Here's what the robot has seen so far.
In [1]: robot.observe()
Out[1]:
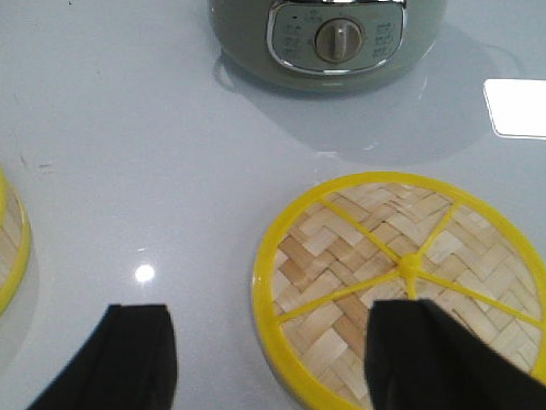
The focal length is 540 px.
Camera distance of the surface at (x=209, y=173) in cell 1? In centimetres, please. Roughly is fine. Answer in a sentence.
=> The distance between the lens and the surface at (x=209, y=173) in cell 1 is 49 cm.
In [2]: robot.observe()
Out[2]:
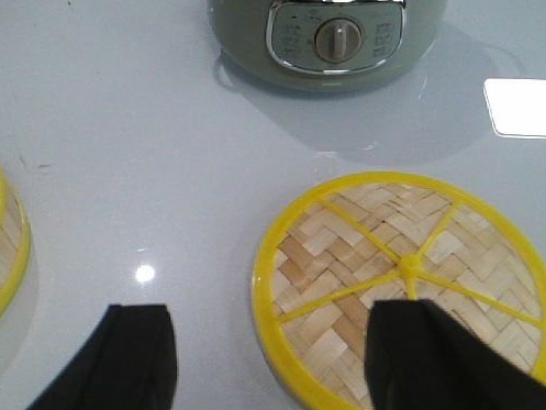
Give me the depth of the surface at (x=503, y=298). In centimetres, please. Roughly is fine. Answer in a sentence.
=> In camera coordinates, the surface at (x=503, y=298) has a depth of 39 cm.
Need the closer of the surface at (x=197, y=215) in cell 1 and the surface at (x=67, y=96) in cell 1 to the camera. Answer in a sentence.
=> Measured from the camera, the closer of the surface at (x=197, y=215) in cell 1 and the surface at (x=67, y=96) in cell 1 is the surface at (x=197, y=215) in cell 1.
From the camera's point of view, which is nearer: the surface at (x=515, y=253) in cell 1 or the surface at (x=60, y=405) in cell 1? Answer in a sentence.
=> When the surface at (x=515, y=253) in cell 1 and the surface at (x=60, y=405) in cell 1 are compared by distance to the camera, the closer is the surface at (x=60, y=405) in cell 1.
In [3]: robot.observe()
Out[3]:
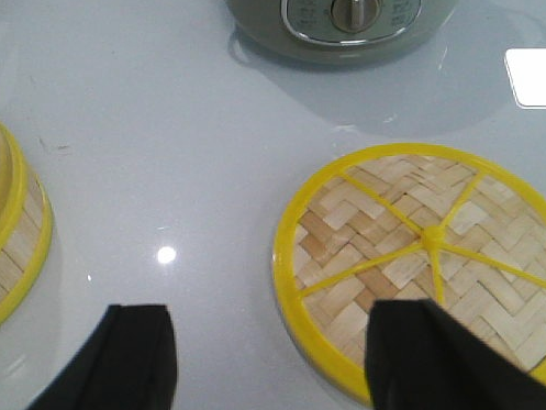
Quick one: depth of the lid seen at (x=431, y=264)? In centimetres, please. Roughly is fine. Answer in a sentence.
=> From the viewpoint of this photo, the lid seen at (x=431, y=264) is 37 cm away.
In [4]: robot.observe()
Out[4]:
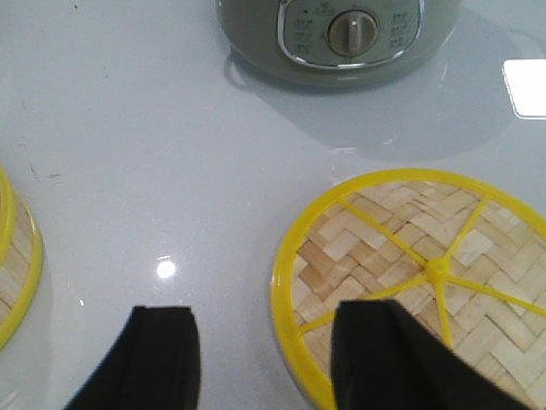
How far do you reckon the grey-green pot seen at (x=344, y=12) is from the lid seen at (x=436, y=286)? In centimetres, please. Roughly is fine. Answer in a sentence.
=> distance from the grey-green pot seen at (x=344, y=12) to the lid seen at (x=436, y=286) is roughly 23 cm
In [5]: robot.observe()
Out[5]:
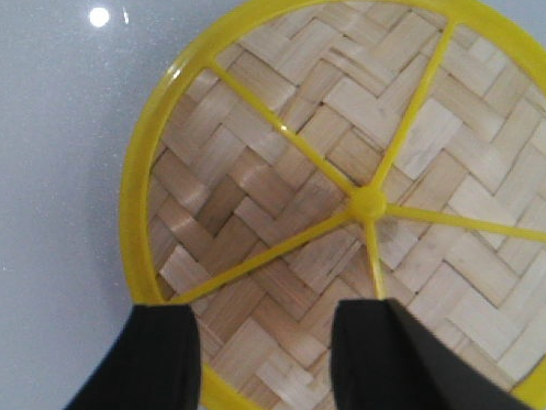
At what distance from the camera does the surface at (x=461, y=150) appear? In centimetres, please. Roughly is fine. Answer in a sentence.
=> The picture puts the surface at (x=461, y=150) at a depth of 23 cm.
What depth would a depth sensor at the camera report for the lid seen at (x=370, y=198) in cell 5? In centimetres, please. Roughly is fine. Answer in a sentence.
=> Seen from the camera, the lid seen at (x=370, y=198) in cell 5 lies at a depth of 22 cm.
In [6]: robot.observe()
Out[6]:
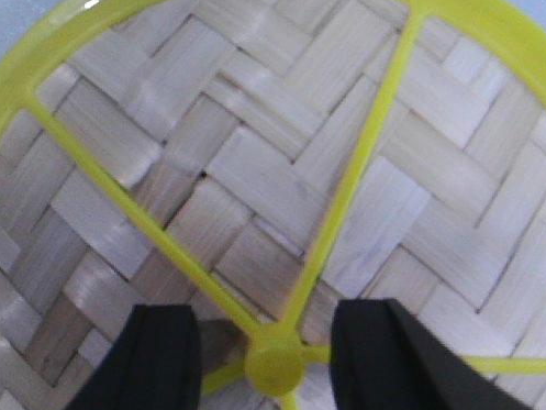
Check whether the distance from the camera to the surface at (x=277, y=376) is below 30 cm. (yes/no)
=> Yes
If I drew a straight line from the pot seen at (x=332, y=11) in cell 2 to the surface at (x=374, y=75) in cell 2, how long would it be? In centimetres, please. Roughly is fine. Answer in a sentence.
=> distance from the pot seen at (x=332, y=11) in cell 2 to the surface at (x=374, y=75) in cell 2 is roughly 9 cm
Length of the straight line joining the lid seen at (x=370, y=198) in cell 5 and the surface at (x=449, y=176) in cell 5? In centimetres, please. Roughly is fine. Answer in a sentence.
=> The direct distance between the lid seen at (x=370, y=198) in cell 5 and the surface at (x=449, y=176) in cell 5 works out to 4 cm.
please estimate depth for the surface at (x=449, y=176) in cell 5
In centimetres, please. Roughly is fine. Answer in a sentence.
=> From where the picture was taken, the surface at (x=449, y=176) in cell 5 is about 23 cm away.
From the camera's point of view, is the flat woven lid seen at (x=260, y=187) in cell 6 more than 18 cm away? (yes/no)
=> No
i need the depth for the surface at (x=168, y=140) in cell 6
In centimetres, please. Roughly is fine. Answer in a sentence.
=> The camera is separated from the surface at (x=168, y=140) in cell 6 by 14 cm.
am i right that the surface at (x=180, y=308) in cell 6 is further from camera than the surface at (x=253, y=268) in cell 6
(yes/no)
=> No
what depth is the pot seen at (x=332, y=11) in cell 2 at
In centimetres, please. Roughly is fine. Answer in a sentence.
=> The pot seen at (x=332, y=11) in cell 2 is at a depth of 45 cm.
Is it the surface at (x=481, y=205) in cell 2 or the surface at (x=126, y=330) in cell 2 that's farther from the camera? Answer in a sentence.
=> Between the surface at (x=481, y=205) in cell 2 and the surface at (x=126, y=330) in cell 2, the more distant from the lens is the surface at (x=481, y=205) in cell 2.
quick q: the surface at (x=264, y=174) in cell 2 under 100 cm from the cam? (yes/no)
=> Yes
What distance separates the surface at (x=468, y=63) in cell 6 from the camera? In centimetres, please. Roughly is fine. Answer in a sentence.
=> The distance from the camera to the surface at (x=468, y=63) in cell 6 is 15 cm.
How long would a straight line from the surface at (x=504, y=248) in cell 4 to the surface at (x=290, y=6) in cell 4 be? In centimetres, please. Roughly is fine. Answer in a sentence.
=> distance from the surface at (x=504, y=248) in cell 4 to the surface at (x=290, y=6) in cell 4 is roughly 25 cm
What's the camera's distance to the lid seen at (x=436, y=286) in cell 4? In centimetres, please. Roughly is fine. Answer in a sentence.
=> Looking through the camera, the lid seen at (x=436, y=286) in cell 4 is about 36 cm away.
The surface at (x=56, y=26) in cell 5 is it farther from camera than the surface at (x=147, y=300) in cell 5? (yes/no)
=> Yes
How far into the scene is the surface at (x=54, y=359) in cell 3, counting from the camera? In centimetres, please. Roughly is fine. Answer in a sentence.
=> The distance between the lens and the surface at (x=54, y=359) in cell 3 is 38 cm.
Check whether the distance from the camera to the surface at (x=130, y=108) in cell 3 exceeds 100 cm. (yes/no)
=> No
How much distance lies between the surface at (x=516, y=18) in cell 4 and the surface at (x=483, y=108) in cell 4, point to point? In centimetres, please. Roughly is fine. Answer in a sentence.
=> The surface at (x=516, y=18) in cell 4 and the surface at (x=483, y=108) in cell 4 sit about 15 cm from each other.
